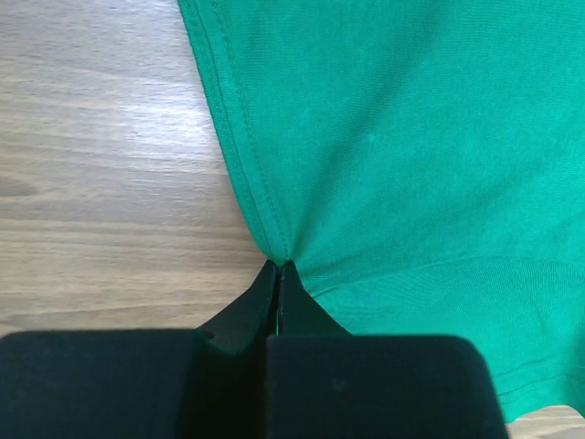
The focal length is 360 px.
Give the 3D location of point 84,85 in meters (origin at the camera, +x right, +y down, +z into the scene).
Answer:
(-0.069, -0.045, 0.115)

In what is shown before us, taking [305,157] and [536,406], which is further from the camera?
[536,406]

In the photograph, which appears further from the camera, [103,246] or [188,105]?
[103,246]

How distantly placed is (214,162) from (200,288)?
62mm

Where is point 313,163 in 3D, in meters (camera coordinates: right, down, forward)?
(0.007, -0.023, 0.136)

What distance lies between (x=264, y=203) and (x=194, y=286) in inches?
2.12

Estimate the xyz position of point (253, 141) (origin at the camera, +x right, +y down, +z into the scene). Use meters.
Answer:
(-0.015, -0.030, 0.130)

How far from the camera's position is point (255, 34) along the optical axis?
112 millimetres

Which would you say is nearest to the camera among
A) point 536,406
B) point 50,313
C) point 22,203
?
point 22,203

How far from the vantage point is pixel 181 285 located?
0.531ft

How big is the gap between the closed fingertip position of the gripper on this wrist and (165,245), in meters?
0.049

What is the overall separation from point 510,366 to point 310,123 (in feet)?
0.631

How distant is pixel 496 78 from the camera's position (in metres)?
0.126

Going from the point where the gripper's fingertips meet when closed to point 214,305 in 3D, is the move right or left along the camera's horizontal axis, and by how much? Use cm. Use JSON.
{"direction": "left", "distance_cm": 3.2}

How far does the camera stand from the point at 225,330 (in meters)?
0.077

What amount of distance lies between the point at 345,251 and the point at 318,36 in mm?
84

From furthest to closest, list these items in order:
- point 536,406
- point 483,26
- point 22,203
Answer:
1. point 536,406
2. point 22,203
3. point 483,26

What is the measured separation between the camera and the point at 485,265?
17.3 cm

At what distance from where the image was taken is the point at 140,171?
13.2 cm

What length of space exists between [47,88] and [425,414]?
139mm

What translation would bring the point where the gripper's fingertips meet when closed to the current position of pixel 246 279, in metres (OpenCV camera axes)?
(-0.016, 0.008, 0.012)

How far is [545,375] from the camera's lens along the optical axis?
0.220 m

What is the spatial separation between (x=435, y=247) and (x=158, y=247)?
0.398 ft

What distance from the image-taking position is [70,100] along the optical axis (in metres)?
0.118

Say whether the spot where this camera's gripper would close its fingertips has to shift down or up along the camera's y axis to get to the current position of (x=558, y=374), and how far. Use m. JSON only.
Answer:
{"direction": "down", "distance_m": 0.077}

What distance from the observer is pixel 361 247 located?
15.5 cm
